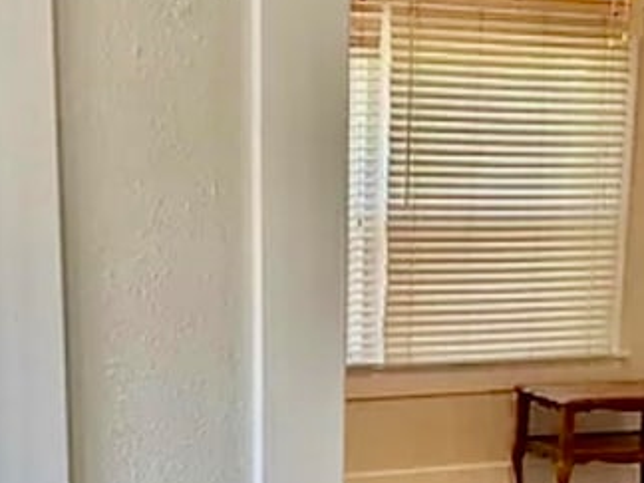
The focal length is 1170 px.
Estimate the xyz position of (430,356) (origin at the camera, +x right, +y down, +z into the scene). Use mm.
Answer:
(452, 480, 4868)

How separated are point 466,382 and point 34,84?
3.87 m

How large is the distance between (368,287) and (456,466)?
875mm

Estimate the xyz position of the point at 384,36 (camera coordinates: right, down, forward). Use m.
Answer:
(0.25, -0.80, 4.68)

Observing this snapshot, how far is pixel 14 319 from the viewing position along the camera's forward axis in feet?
4.11

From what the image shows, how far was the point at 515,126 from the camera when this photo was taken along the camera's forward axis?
491 cm

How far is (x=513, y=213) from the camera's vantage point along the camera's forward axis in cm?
496

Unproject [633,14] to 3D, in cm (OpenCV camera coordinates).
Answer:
(132, -96, 505)

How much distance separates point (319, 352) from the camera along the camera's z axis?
4.50 feet

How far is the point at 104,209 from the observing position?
130 cm

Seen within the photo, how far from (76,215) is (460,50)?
369 centimetres

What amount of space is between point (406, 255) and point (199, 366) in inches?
138

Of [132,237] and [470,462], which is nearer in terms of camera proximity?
[132,237]

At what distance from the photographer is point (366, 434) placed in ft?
15.7

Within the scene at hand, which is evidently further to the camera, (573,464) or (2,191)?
(573,464)

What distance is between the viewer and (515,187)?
4.95 meters

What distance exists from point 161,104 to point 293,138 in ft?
0.50

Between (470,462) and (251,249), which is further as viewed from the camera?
(470,462)

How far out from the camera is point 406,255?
4.81 metres

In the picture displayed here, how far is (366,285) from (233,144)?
3456mm

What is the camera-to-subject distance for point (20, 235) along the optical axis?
4.10 ft
